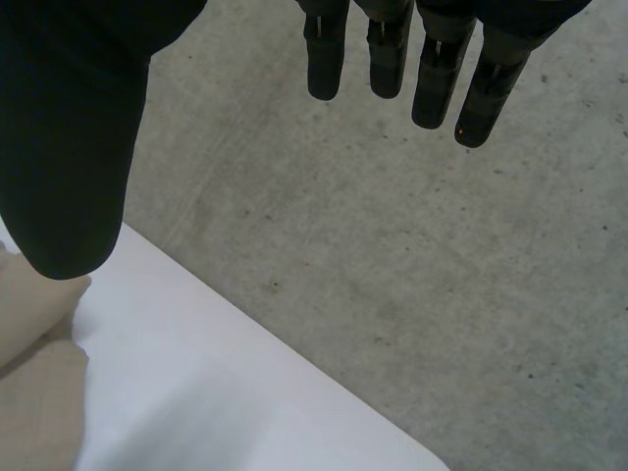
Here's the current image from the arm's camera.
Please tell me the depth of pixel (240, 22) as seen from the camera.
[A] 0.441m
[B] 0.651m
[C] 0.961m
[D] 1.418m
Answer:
B
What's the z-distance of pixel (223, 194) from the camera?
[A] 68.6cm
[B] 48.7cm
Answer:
A
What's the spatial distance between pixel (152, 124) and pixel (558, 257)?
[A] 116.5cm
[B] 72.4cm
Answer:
B
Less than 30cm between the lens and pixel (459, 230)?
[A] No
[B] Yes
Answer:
A
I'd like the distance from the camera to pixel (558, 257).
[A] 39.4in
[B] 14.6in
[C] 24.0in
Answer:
C
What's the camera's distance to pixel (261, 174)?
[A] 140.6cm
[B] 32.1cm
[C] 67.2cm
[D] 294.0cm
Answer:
C
